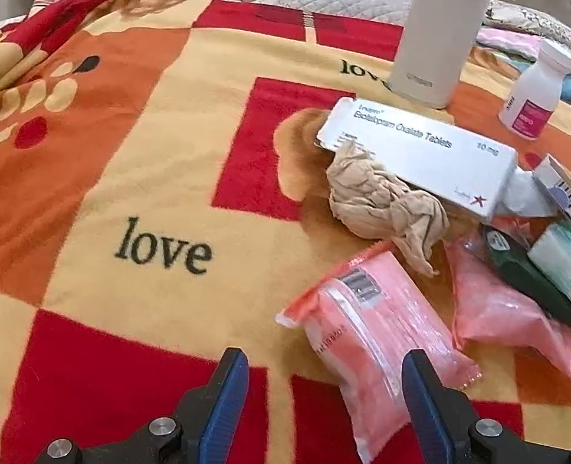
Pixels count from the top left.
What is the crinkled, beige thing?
A crumpled piece of cloth or paper
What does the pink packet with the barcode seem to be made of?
It seems to be made of thin, shiny plastic.
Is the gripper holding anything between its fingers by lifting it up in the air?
No, the gripper isn't lifting anything.
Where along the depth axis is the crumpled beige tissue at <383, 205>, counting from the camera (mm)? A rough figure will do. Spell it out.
one hundred eighty-one millimetres
